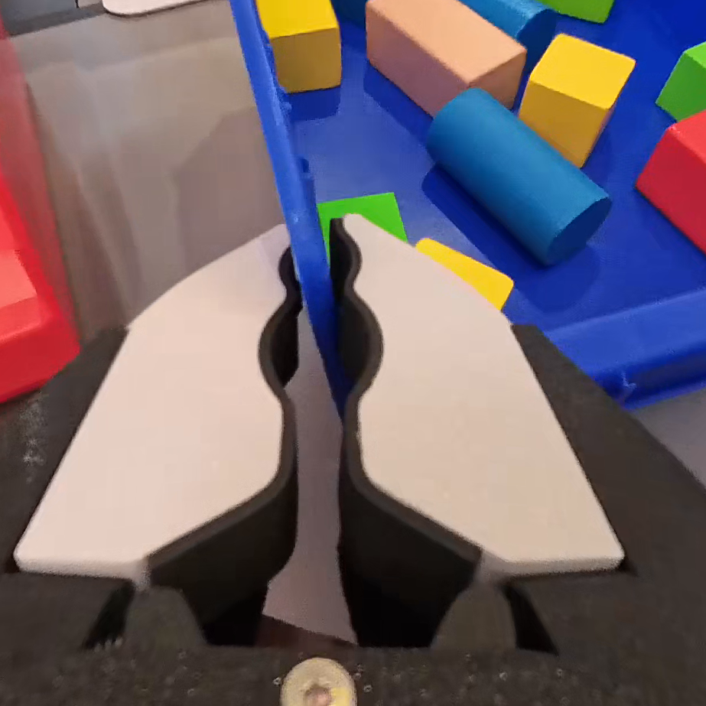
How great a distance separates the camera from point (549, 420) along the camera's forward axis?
8.2cm

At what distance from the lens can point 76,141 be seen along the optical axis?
33.8 cm

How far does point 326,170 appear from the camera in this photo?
8.94 inches

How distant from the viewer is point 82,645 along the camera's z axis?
0.195ft

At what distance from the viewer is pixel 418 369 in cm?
8.9

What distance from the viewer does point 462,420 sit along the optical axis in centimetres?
8.1

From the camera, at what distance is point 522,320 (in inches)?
7.96

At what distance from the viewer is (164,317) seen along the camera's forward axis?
9.5 cm
